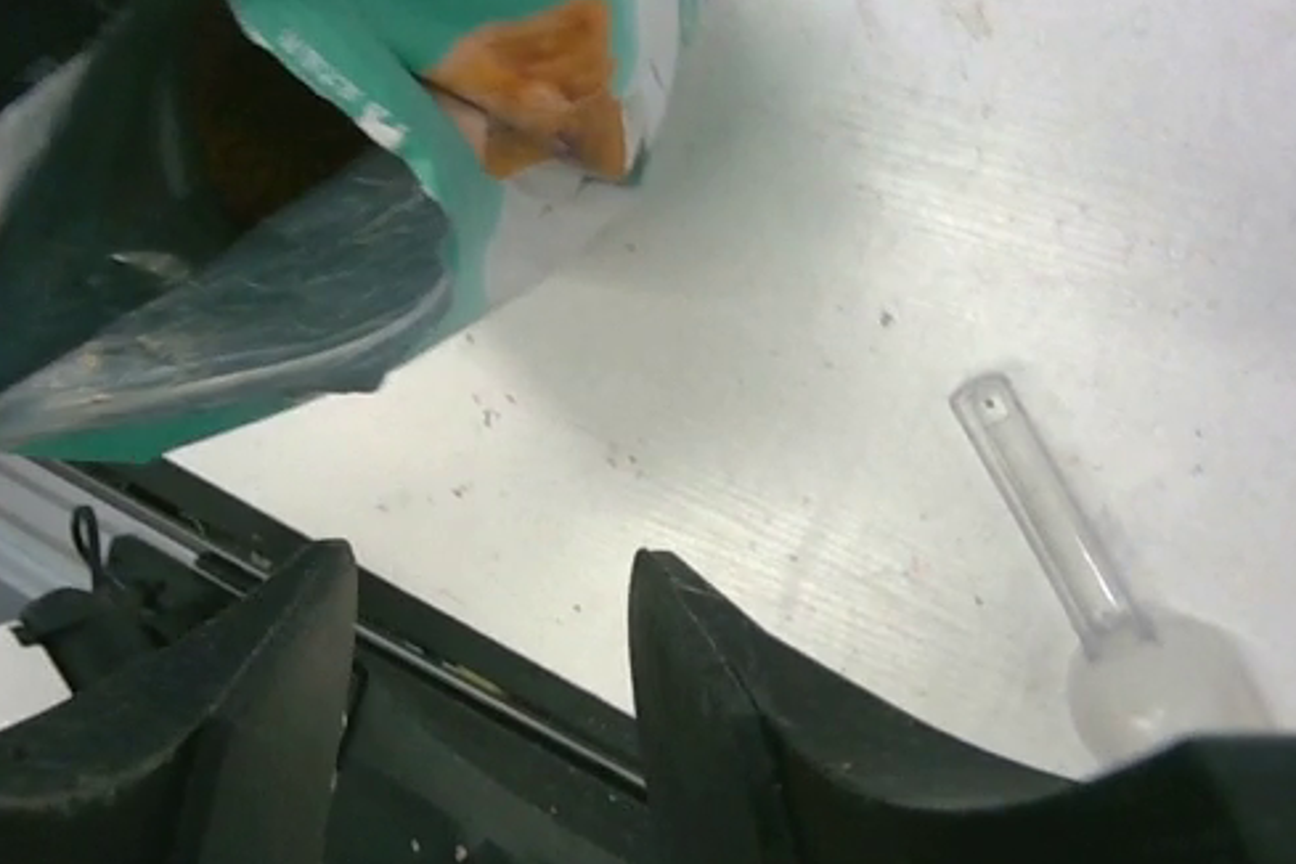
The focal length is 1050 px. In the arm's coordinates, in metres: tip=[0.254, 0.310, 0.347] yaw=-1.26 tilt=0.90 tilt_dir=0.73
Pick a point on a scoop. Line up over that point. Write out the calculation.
Scoop: at (1156, 674)
Spot straight below the gripper: (859, 428)
Offset right in the picture ~ 0.118 m
Offset up in the picture ~ -0.095 m
Picture right, in the arm's axes = (cos(yaw), sin(yaw)) = (cos(-1.26), sin(-1.26)) = (0.306, -0.952)
Picture up, in the arm's axes = (-sin(yaw), cos(yaw)) = (0.952, 0.306)
Move = offset right * picture right + offset up * picture up = 0.118 * (0.306, -0.952) + (-0.095) * (0.952, 0.306) = (-0.054, -0.141) m
Target = tip + move = (0.254, 0.310) + (-0.054, -0.141) = (0.200, 0.169) m
Length of the move = sqrt((-0.054)**2 + (-0.141)**2) = 0.151 m
Lined up before moving (within 0.02 m)? 0.151 >= 0.02, so no
